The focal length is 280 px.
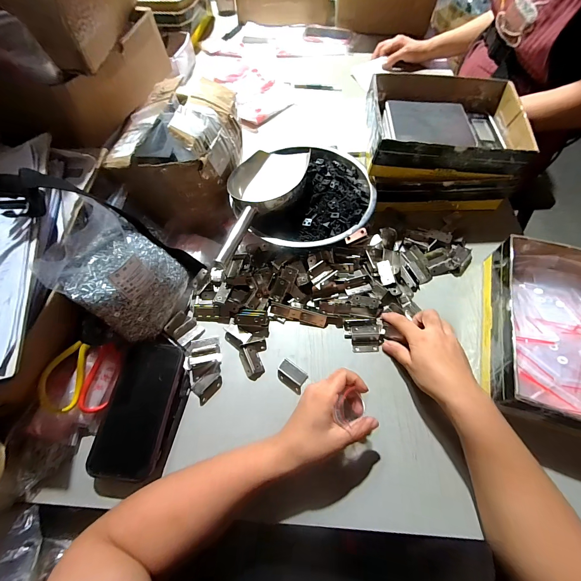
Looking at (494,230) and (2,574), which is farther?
(494,230)

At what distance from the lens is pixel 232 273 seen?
17.67 inches

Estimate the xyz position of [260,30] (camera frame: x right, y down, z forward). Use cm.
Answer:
(-9.7, -82.6, 89.2)

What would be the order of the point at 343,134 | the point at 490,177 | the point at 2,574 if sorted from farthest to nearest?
1. the point at 343,134
2. the point at 490,177
3. the point at 2,574

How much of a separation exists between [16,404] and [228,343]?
253 mm

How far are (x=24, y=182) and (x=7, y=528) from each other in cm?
39.9

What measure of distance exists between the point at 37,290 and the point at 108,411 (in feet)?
0.556

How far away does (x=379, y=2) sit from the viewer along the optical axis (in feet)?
2.767

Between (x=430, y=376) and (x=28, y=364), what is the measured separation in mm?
482

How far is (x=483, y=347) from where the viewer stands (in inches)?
16.10

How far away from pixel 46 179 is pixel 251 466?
0.406m

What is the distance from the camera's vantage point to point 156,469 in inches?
13.44

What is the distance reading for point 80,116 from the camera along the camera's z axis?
0.422 metres

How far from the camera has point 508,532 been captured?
279 millimetres

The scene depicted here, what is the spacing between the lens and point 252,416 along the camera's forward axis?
1.257 feet

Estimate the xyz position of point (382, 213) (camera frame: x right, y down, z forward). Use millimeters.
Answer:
(178, -150, 543)

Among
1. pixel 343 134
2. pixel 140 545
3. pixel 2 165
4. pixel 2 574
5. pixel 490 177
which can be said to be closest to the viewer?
pixel 140 545

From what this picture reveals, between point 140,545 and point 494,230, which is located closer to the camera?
point 140,545

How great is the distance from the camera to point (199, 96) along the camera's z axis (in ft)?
1.518

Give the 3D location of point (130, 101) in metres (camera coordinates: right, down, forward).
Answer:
(-0.282, -0.332, 0.494)

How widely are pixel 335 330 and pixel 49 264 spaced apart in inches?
15.07

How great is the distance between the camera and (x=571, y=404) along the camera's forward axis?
1.143 feet

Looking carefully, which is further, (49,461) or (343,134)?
(343,134)
